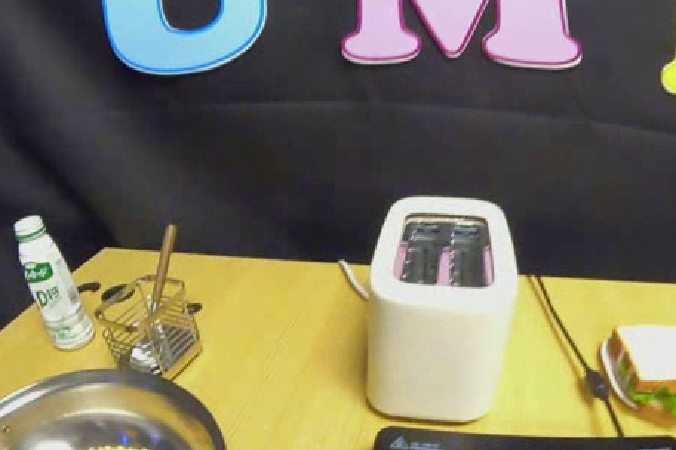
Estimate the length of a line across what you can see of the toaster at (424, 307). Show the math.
Real size ~ 12.0 cm
Opposite edges: (370, 303), (511, 315)
Size in pixels = sqrt((511 - 370)**2 + (315 - 303)**2) = 142 px
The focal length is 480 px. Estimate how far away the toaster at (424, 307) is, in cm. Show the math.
Distance = focal length * real size / size in pixels = 480 * 12.0 / 142 = 40.6 cm
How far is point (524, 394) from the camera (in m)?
0.462
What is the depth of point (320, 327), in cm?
62.6
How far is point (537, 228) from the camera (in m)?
0.767
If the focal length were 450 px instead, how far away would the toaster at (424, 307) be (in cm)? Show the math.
Distance = focal length * real size / size in pixels = 450 * 12.0 / 142 = 38.0 cm
